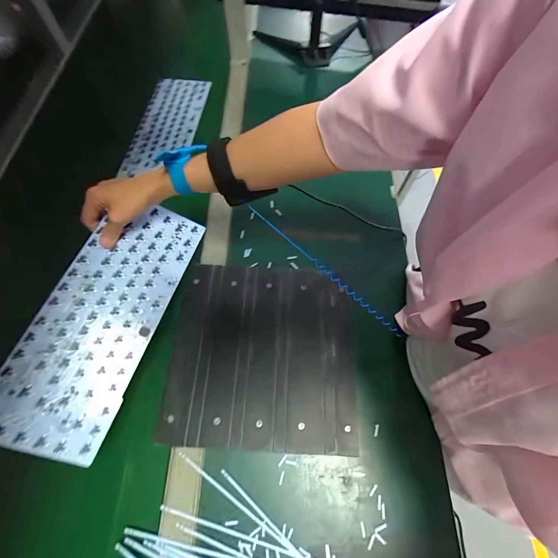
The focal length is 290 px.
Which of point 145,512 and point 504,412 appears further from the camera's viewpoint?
point 145,512

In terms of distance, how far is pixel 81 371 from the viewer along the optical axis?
1.079ft

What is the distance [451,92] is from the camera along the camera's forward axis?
7.55 inches

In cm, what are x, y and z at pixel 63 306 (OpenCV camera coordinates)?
(-25.0, 3.1, 33.8)

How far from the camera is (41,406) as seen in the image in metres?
0.308

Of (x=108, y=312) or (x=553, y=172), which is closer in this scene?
(x=553, y=172)

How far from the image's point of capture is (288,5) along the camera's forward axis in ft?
2.194

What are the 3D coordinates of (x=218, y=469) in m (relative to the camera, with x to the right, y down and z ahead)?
(-0.074, 0.232, 0.356)

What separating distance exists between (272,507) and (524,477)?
0.260 metres

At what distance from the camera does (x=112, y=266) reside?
0.369 meters

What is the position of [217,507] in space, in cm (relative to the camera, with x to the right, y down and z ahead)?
(-7.2, 26.8, 34.2)

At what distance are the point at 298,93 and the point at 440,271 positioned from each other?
0.738 meters

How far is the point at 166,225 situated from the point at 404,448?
429 millimetres

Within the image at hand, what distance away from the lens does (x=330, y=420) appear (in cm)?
37.2

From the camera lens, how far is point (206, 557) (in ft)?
1.052

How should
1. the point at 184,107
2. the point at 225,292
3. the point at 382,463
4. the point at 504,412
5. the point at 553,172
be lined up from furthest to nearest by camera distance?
1. the point at 184,107
2. the point at 225,292
3. the point at 382,463
4. the point at 504,412
5. the point at 553,172

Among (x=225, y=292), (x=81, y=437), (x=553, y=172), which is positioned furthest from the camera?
(x=225, y=292)

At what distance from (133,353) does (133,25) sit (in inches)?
30.00

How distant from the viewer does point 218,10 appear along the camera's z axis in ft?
2.465

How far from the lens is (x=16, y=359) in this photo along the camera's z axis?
0.310 m

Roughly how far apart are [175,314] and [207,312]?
45mm

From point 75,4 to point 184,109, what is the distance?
1.467 ft

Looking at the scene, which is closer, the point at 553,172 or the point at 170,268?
the point at 553,172
